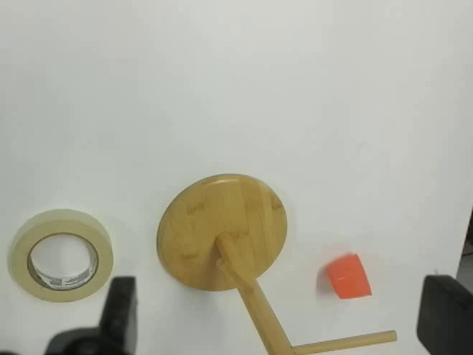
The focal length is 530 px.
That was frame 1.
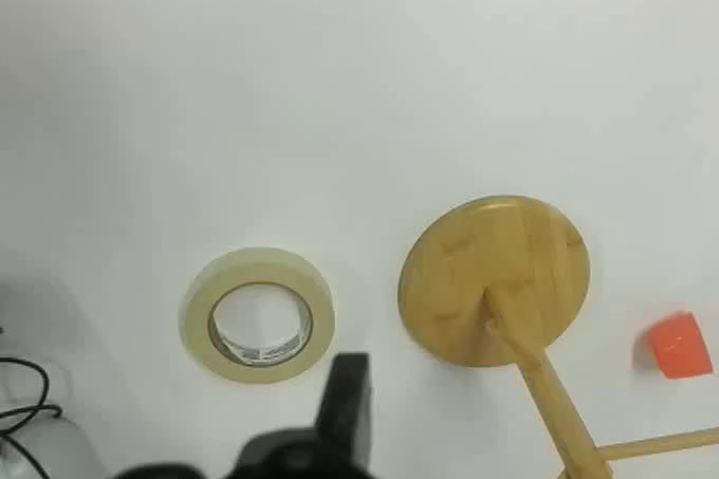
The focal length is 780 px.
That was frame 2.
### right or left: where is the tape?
left

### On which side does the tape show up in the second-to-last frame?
left

